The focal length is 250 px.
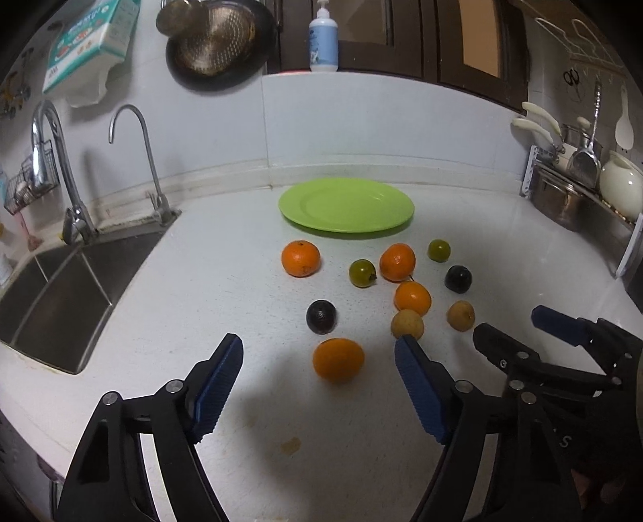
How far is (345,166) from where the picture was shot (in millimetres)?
490

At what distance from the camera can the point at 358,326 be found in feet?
0.703

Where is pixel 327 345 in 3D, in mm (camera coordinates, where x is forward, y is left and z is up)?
(166, -6, -51)

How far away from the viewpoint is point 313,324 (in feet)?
0.659

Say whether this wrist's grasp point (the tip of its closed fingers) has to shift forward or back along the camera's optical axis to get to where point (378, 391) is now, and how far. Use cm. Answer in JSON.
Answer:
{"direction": "forward", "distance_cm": 3.4}

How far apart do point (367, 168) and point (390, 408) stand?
1.553 feet

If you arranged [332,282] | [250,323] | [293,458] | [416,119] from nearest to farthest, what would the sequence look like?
[293,458], [250,323], [332,282], [416,119]

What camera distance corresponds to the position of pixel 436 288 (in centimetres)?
24.8

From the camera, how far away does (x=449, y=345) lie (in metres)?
0.190

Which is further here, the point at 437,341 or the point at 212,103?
the point at 212,103

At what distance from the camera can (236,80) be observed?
0.350 metres

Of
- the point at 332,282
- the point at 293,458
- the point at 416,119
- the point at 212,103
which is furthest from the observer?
the point at 416,119

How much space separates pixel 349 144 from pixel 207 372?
512 mm

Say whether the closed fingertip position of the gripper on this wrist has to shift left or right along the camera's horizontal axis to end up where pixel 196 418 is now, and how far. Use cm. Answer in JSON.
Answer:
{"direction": "left", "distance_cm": 3.7}

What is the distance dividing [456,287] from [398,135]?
389mm

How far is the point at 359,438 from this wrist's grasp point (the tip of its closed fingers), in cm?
8.1

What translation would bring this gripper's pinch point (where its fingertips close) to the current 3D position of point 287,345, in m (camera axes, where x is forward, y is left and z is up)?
(0.070, 0.026, -0.027)

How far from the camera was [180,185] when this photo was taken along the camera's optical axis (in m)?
0.475

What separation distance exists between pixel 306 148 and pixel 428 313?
1.356 ft

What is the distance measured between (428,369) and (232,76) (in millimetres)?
521

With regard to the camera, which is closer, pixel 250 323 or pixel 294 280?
pixel 250 323

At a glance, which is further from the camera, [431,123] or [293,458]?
[431,123]

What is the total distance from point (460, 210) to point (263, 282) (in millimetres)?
391

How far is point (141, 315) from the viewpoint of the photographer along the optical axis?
225 mm

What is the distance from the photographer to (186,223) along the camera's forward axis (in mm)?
396

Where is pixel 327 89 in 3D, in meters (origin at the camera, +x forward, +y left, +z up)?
(0.393, -0.017, 0.363)

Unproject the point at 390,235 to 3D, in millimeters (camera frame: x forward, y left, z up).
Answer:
(334, -101, 53)
